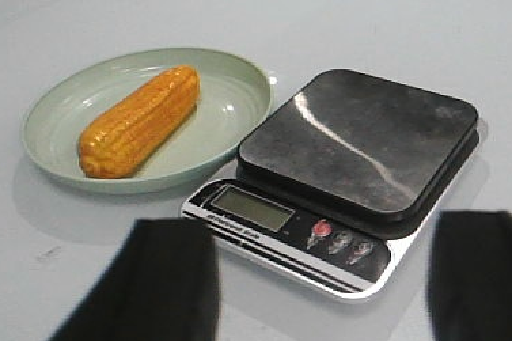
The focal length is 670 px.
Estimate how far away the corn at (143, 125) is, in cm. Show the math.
Real span ≈ 4.4 cm
Opposite edges: (120, 101), (161, 143)
Span in pixels = √((161 - 120)² + (143 - 101)²) = 59 px
Depth = focal length · real span / span in pixels = 670 · 4.4 / 59 = 50.0 cm
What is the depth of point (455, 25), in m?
0.705
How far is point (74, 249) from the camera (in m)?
0.448
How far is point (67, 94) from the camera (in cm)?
58.0
